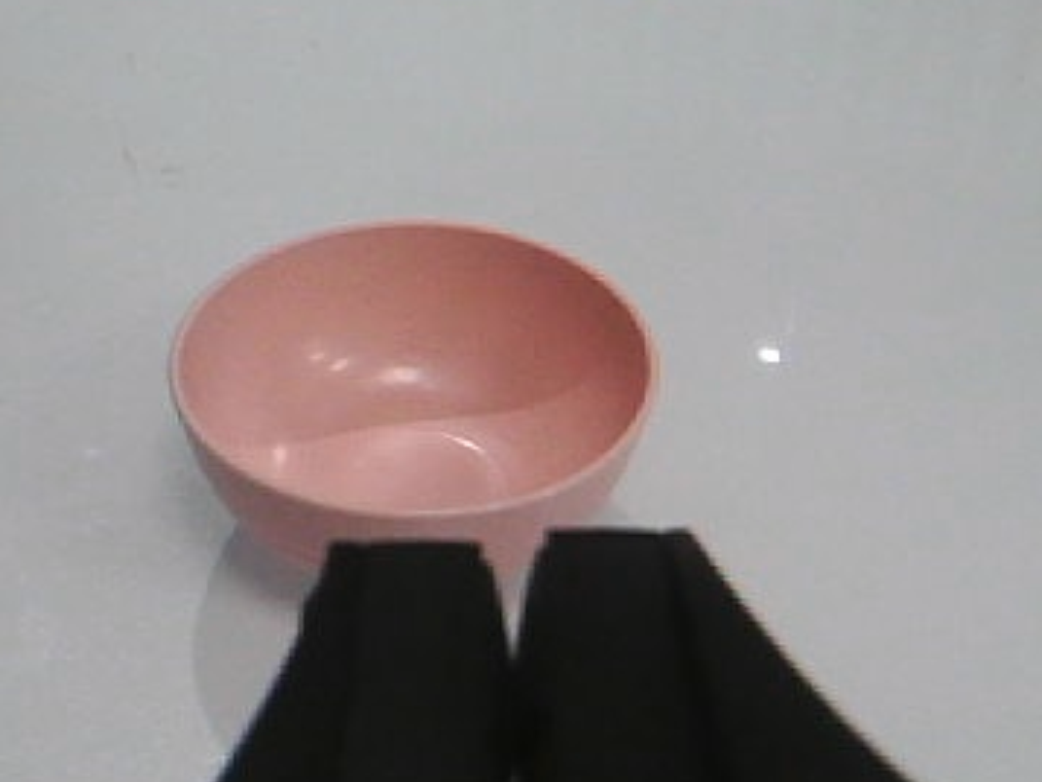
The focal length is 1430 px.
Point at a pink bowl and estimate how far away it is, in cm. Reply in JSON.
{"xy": [392, 380], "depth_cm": 45.0}
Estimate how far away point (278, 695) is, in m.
0.09
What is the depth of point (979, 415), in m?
0.48
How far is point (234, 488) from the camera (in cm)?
36.7
